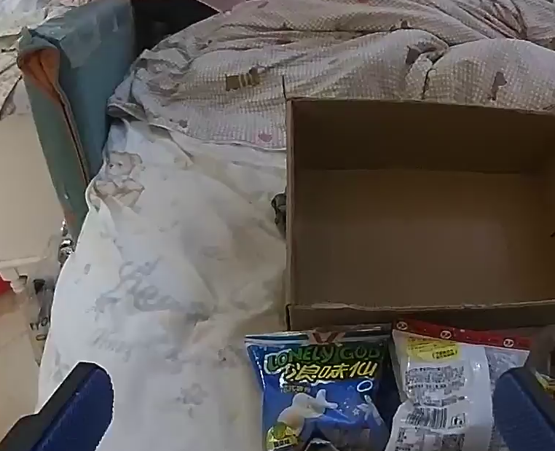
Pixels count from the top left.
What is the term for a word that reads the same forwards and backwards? Such a word is called a palindrome.
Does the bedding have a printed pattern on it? Yes, the bedding has a printed pattern on it.
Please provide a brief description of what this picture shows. The picture shows an open cardboard box on a bed with light patterned bedding, with packaged snacks placed in front of it and dark gripper tips visible at the lower edges.
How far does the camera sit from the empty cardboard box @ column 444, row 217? around 42.6 centimetres
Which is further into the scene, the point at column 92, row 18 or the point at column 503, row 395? the point at column 92, row 18
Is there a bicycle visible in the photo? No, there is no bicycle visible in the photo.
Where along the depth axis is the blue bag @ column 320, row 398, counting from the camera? around 27.2 centimetres
